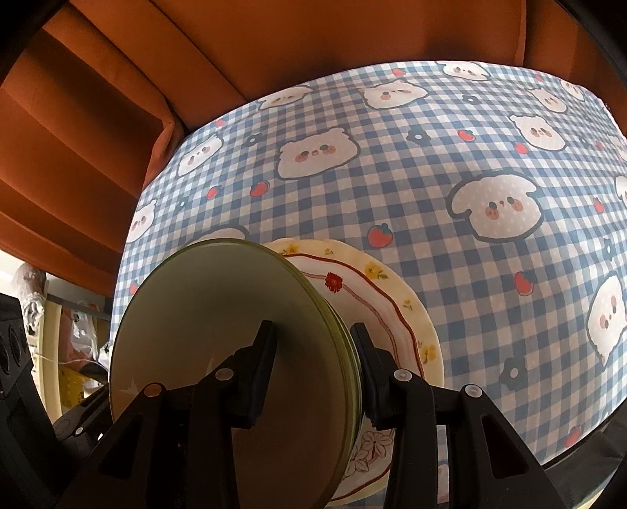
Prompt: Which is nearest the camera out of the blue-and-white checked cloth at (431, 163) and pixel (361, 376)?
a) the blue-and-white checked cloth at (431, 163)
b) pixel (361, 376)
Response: b

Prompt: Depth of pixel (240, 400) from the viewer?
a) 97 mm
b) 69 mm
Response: b

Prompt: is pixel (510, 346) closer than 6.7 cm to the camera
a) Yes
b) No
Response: b

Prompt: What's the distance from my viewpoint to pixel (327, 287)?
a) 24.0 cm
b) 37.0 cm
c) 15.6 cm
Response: c

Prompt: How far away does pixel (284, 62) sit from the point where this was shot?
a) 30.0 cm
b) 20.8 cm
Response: a

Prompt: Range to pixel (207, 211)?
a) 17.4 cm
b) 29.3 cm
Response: b

